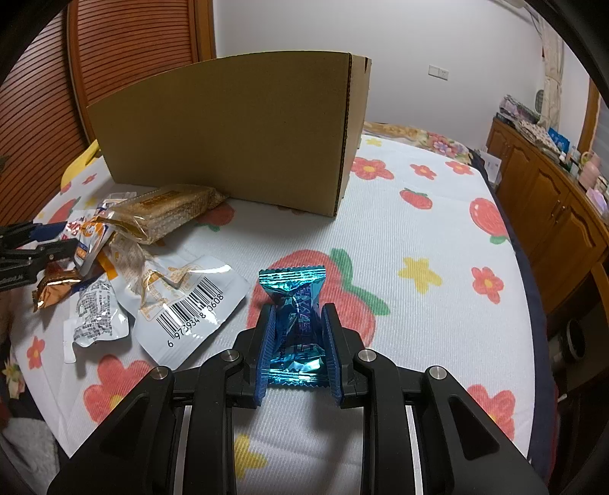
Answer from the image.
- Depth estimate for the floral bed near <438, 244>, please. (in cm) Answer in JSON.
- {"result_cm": 16.6}
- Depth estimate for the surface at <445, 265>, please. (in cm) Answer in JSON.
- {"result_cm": 15.2}
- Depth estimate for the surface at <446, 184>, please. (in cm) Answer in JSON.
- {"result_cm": 23.0}
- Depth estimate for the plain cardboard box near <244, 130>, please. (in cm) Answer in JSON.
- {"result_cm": 14.6}
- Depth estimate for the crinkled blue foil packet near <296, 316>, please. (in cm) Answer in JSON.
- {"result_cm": 11.2}
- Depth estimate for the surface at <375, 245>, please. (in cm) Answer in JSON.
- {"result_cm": 16.6}
